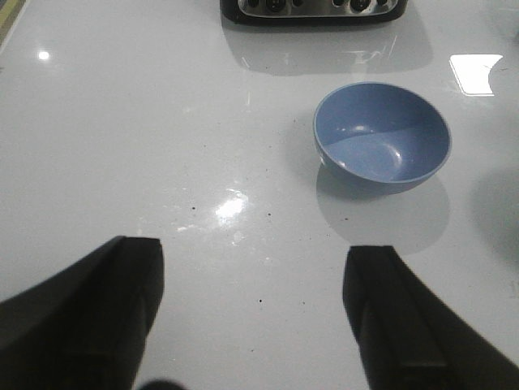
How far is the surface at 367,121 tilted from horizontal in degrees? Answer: 50
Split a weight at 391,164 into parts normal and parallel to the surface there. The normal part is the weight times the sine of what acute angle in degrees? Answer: 87
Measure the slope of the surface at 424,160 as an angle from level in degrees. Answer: 63
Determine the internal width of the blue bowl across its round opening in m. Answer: 0.131
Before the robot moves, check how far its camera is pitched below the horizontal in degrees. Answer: 57
